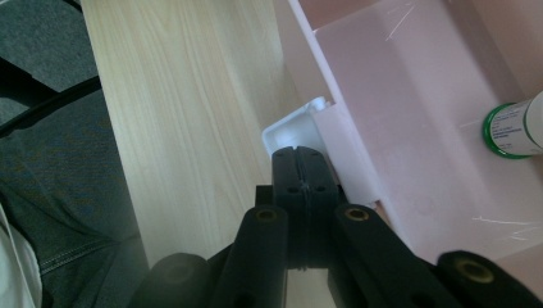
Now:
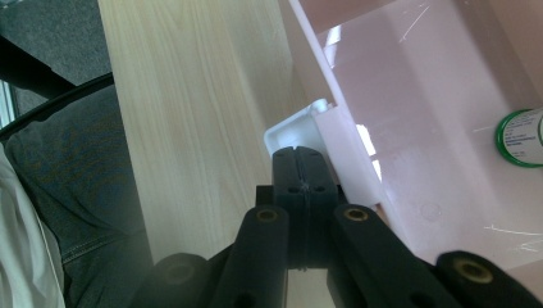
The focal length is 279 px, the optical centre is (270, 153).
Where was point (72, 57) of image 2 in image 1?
[53, 62]
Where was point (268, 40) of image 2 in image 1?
[258, 40]
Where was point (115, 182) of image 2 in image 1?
[104, 189]
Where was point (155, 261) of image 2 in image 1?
[151, 264]
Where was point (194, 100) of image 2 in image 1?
[184, 102]
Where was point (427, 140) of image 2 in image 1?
[418, 135]
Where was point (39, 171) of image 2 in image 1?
[22, 180]
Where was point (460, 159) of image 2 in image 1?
[450, 153]
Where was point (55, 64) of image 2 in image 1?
[36, 71]
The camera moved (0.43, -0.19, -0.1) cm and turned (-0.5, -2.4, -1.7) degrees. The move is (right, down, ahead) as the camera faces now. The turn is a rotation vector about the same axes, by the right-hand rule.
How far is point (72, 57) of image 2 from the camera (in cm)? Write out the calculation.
Same point in image 1: (53, 62)
Lens distortion: small
With the camera's turn undone = (53, 62) rotated by (0.5, 2.4, 1.7) degrees = (73, 56)
Parallax in x = 73 - 72 = 1 px, too small to triangulate
Depth by eye ≈ 103.2 cm
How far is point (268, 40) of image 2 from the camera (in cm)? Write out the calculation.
Same point in image 1: (258, 40)
Lens distortion: small
With the camera's turn undone = (258, 40) rotated by (0.5, 2.4, 1.7) degrees = (273, 37)
Parallax in x = 273 - 268 = 5 px, too small to triangulate
Depth by eye ≈ 22.8 cm
